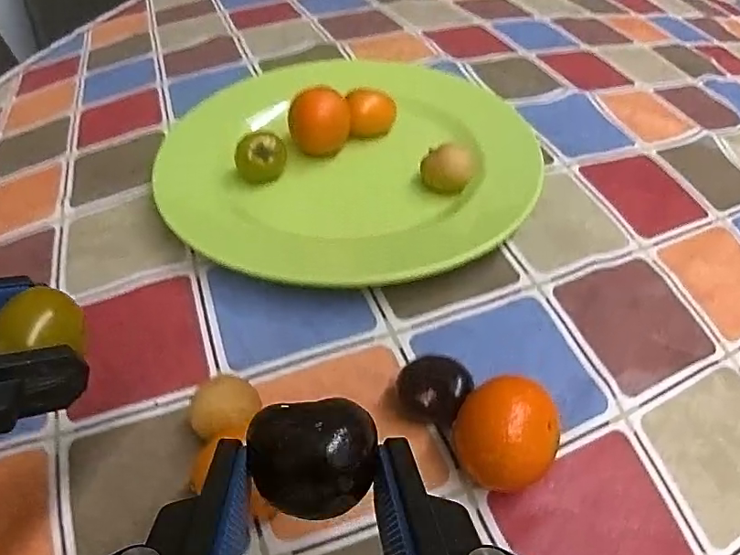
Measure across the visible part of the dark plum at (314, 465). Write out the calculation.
Actual span ~ 2.7 cm
Edges: (308, 401), (320, 521)
Span in the image = sqrt((320 - 308)**2 + (521 - 401)**2) = 121 px
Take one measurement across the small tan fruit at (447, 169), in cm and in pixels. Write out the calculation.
Actual span ~ 3.0 cm
Edges: (420, 169), (476, 169)
Span in the image = 476 - 420 = 56 px
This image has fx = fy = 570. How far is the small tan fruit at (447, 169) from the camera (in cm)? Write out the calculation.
Depth = focal length * actual span / span in the image = 570 * 3.0 / 56 = 30.5 cm
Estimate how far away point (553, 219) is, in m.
0.28
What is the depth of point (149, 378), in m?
0.24
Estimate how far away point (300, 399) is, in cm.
22.5
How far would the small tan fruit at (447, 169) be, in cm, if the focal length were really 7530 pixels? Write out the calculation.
Depth = focal length * actual span / span in the image = 7530 * 3.0 / 56 = 403.4 cm
